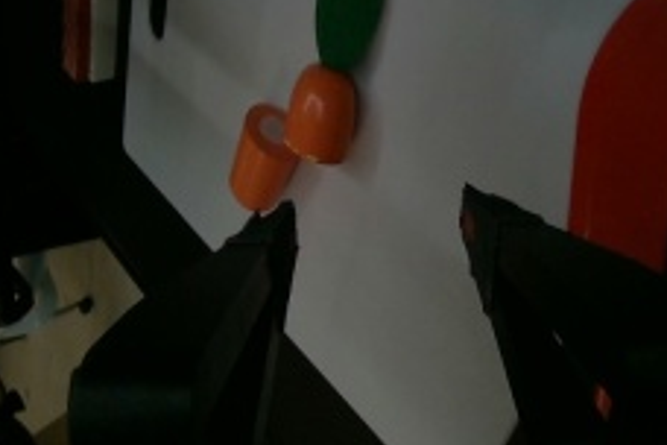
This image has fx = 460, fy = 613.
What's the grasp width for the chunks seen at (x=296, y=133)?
3.8 cm.
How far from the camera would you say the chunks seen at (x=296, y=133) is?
24.9 cm.
